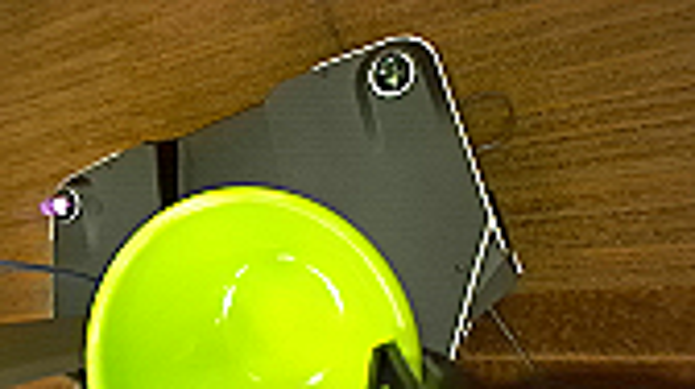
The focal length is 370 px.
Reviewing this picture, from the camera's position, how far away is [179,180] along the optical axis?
1.911ft

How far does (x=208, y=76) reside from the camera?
2.683 feet

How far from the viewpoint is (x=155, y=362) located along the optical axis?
14.7 centimetres

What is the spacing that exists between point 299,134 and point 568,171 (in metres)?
0.453

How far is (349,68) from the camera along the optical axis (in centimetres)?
45.5

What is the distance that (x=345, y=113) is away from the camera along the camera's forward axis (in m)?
0.449

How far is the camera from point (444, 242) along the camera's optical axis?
38.1 centimetres

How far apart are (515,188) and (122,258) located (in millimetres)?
594

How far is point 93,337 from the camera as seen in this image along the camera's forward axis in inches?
5.19

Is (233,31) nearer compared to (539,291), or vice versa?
(539,291)

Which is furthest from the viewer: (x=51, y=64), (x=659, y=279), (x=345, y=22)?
(x=51, y=64)

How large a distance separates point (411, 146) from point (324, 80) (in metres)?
0.144

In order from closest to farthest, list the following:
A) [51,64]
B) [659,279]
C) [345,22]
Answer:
[659,279]
[345,22]
[51,64]

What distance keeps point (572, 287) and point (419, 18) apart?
0.529 metres

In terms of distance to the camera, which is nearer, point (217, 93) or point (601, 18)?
point (601, 18)

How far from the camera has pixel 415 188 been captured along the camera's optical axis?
1.326ft

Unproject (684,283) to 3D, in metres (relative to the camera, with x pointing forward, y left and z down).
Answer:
(0.526, -0.478, 0.126)

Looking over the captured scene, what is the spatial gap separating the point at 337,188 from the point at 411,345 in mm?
298

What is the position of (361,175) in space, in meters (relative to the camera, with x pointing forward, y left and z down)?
(0.429, -0.018, -0.021)

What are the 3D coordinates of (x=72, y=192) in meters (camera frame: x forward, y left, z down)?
(0.585, 0.431, -0.003)

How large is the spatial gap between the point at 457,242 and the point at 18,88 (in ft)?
3.977

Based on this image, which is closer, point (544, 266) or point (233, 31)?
point (544, 266)

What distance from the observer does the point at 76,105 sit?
0.930 m
